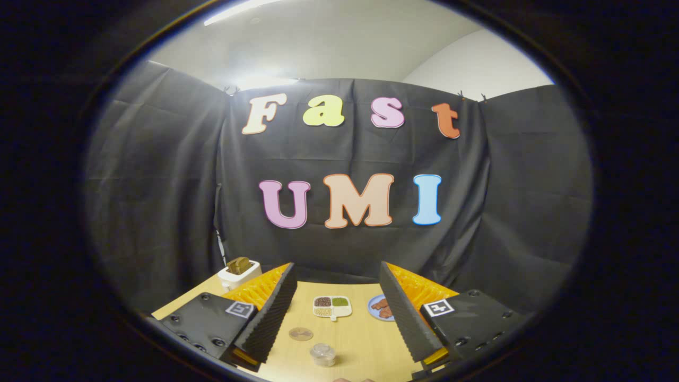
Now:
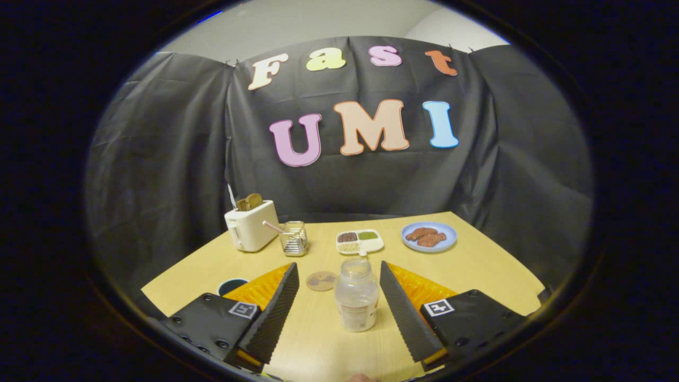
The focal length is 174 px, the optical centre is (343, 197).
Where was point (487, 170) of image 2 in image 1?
[464, 242]
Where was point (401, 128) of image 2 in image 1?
[387, 205]
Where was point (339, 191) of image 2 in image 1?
[320, 255]
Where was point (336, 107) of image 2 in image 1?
[326, 179]
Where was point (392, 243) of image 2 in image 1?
[359, 311]
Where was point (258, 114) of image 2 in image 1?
[249, 164]
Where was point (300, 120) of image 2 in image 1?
[289, 185]
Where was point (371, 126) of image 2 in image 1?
[357, 202]
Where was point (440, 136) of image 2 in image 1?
[423, 214]
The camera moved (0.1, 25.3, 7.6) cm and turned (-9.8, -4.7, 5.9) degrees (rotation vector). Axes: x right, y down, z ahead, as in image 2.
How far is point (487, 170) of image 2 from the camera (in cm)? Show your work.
Same point in image 1: (464, 242)
Lens distortion: too large to triangulate
Estimated depth ~ 68.1 cm
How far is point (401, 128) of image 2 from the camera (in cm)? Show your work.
Same point in image 1: (387, 205)
Lens distortion: too large to triangulate
Estimated depth ~ 75.7 cm
